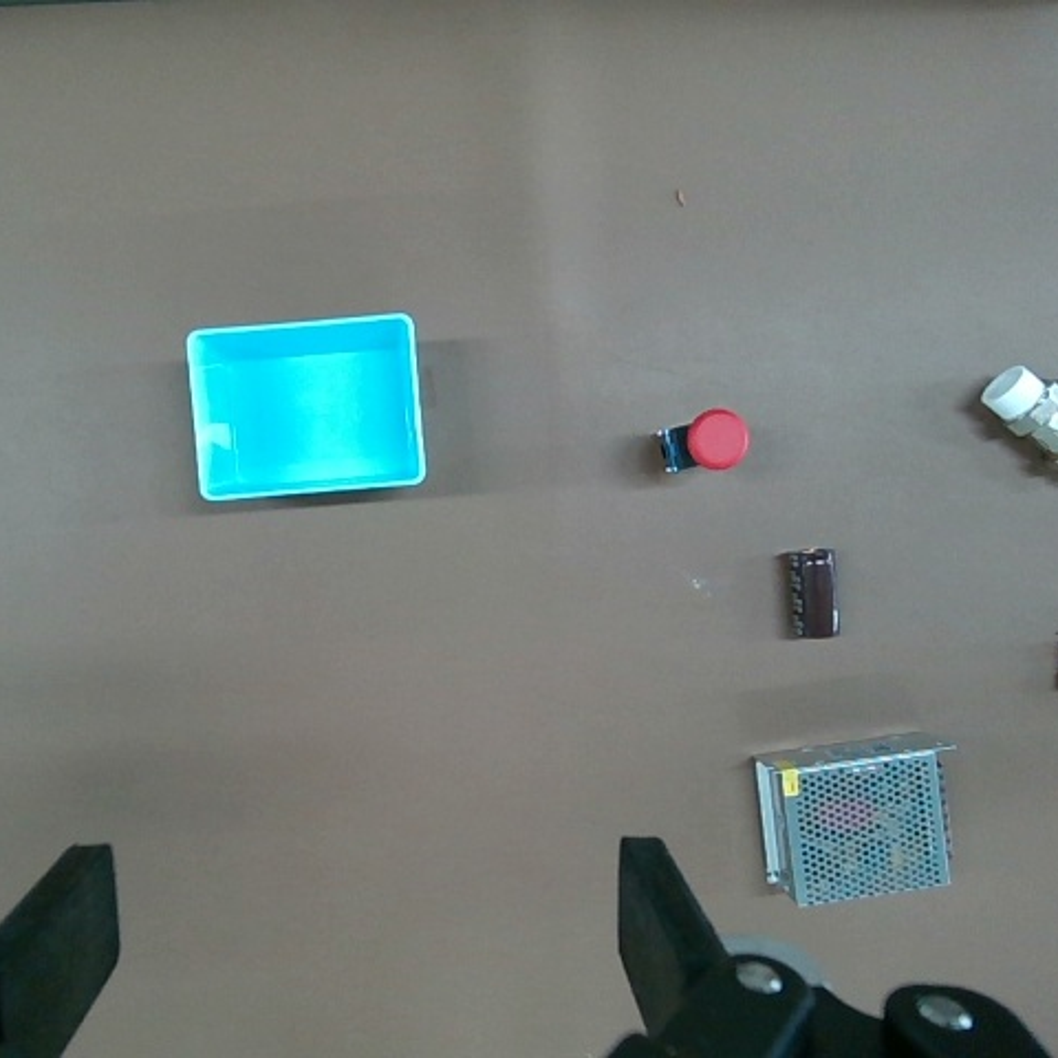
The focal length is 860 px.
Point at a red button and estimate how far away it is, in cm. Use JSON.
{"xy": [719, 439], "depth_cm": 53.0}
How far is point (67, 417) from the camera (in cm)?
61.0
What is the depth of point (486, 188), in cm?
60.4
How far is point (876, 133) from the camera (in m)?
0.603
